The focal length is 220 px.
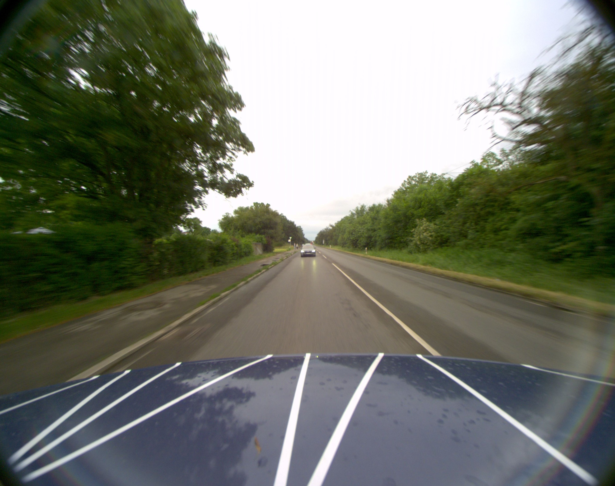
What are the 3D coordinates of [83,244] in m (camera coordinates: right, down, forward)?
(-6.20, -0.02, 5.95)

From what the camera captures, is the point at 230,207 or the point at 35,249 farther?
the point at 230,207

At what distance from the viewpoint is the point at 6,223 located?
654 cm

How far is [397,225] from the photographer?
28123 mm

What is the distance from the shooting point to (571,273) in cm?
836

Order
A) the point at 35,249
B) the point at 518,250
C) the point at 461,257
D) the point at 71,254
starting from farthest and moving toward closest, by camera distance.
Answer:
1. the point at 461,257
2. the point at 518,250
3. the point at 71,254
4. the point at 35,249

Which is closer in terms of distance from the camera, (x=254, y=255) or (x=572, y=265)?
(x=572, y=265)

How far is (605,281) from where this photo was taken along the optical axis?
7.11 metres

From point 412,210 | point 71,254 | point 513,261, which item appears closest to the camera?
point 71,254

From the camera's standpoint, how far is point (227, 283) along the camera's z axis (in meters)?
9.20

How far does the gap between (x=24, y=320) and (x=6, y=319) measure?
0.37 meters

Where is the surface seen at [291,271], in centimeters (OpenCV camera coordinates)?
(-100, 159, 1295)

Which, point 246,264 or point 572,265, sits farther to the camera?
point 246,264

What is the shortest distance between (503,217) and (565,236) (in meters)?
5.87

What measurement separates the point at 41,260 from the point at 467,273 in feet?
51.6

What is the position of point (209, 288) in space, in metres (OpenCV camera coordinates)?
(-3.79, 1.64, 8.27)

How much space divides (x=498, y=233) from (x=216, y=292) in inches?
645

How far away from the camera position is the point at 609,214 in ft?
21.8

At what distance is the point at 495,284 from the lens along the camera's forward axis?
7924 millimetres

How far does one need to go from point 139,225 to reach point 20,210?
10.3 feet

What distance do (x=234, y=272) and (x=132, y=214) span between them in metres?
5.74

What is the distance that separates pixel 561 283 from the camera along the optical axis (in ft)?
22.3

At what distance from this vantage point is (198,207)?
1046 cm
